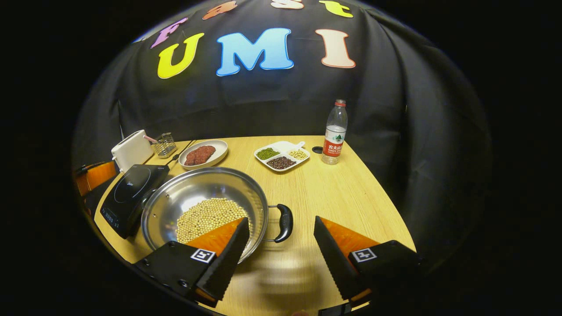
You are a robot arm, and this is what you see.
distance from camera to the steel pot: 11.5 inches
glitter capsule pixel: no glitter capsule in this image
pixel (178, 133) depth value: 25.8 inches
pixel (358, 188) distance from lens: 13.2 inches
